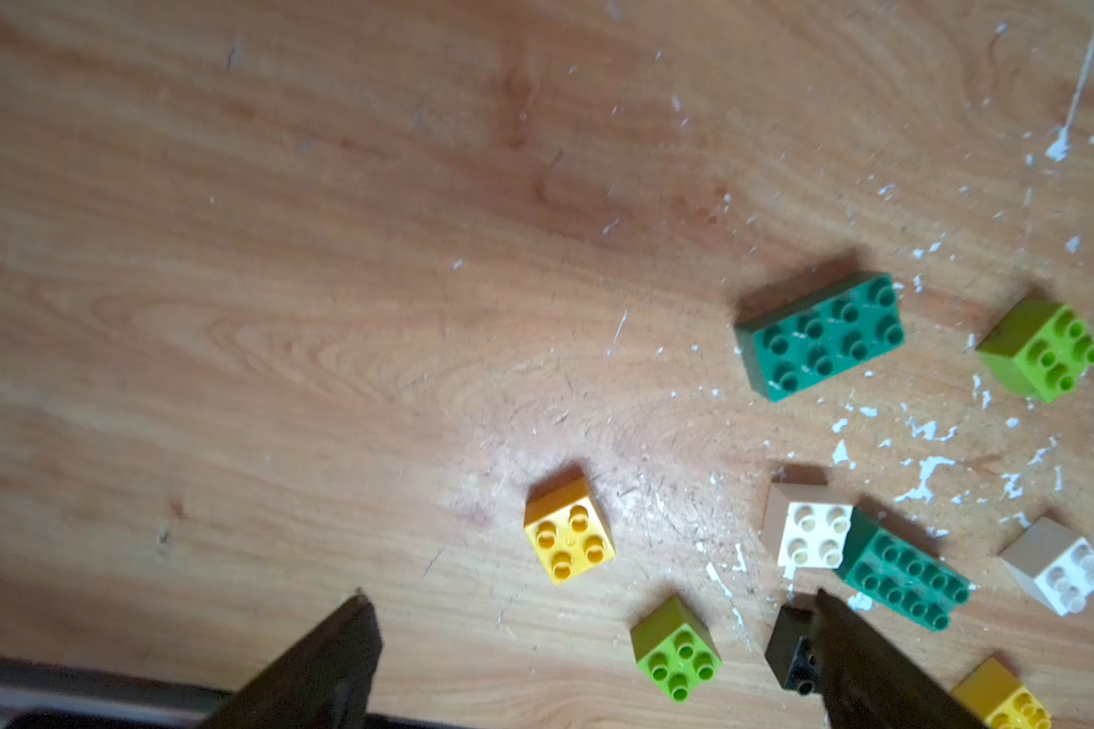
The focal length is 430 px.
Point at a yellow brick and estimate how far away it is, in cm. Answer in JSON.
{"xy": [565, 526], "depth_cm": 19.2}
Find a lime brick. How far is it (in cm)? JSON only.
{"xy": [1039, 348], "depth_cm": 19.3}
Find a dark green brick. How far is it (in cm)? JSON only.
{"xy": [886, 567], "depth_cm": 21.3}
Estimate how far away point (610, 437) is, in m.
0.207
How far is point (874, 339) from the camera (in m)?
0.187
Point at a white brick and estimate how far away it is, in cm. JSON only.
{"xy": [805, 530], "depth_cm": 20.0}
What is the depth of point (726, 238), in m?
0.192
